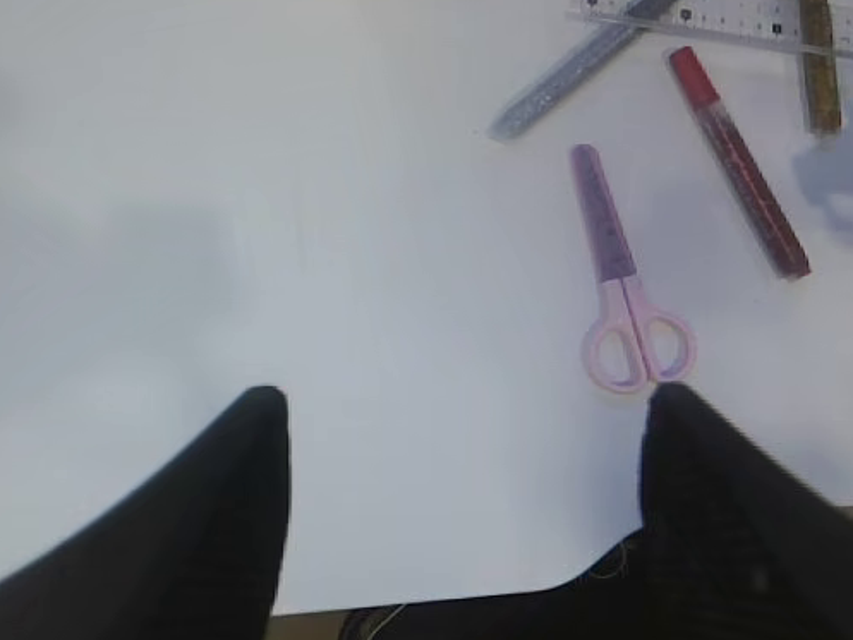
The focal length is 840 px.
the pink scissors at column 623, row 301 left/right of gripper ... right
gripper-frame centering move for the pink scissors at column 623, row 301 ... 7.8 cm right, 10.9 cm down
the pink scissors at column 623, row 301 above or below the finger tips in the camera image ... above
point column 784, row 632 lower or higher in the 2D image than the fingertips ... lower
